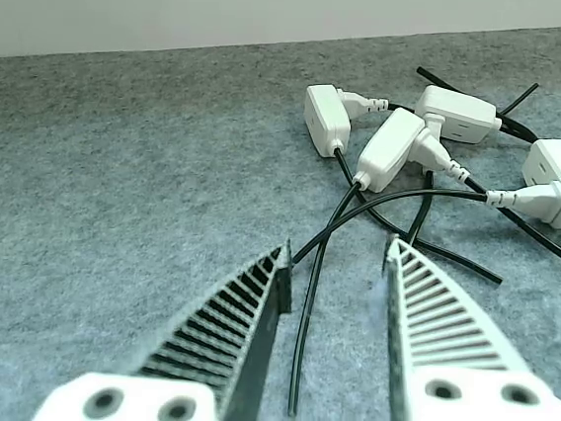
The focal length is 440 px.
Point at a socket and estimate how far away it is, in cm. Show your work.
Position in the image: (390, 146)
Edges: (371, 137), (405, 161)
Span in pixels = sqrt((405 - 371)**2 + (161 - 137)**2) = 42 px
Actual span ~ 2.7 cm
Distance from the camera = focal length * actual span / span in pixels = 440 * 2.7 / 42 = 28.3 cm
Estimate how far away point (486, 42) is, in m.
0.46
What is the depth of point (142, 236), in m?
0.28
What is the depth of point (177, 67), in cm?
45.4
